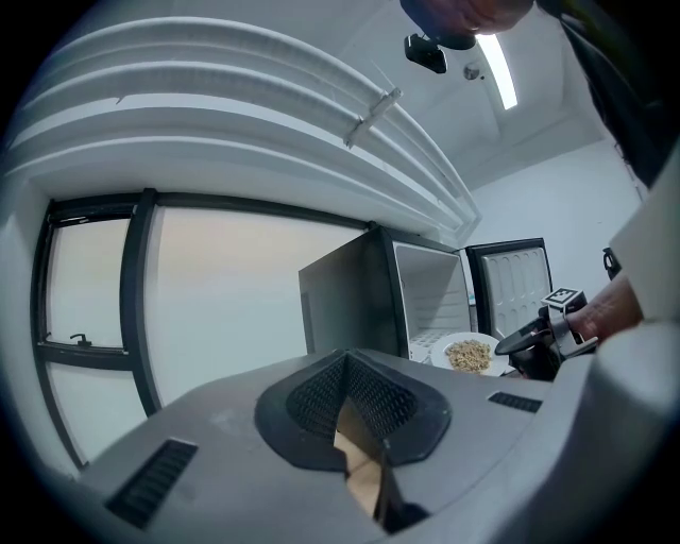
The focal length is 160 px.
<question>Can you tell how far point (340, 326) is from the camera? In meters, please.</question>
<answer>0.309 m.</answer>
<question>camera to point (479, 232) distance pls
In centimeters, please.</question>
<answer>209.6 cm.</answer>
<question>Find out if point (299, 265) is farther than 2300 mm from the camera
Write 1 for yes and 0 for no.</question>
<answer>0</answer>
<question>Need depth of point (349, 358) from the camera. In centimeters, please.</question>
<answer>10.0 cm.</answer>
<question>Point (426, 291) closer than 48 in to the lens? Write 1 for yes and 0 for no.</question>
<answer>1</answer>
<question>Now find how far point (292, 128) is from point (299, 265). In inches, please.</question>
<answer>32.0 in.</answer>
